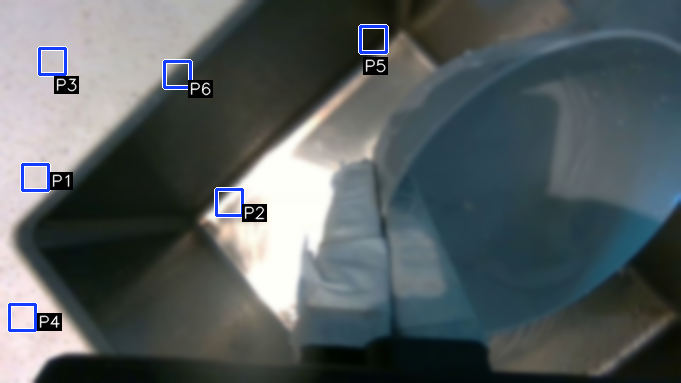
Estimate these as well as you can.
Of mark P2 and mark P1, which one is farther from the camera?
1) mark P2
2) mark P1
1
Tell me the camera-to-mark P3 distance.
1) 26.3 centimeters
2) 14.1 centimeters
1
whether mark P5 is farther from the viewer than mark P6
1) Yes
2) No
1
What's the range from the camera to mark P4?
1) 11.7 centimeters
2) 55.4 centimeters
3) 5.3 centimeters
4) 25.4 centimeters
4
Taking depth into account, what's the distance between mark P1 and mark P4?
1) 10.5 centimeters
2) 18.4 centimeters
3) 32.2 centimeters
1
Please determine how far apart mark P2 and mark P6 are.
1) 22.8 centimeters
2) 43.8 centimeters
1
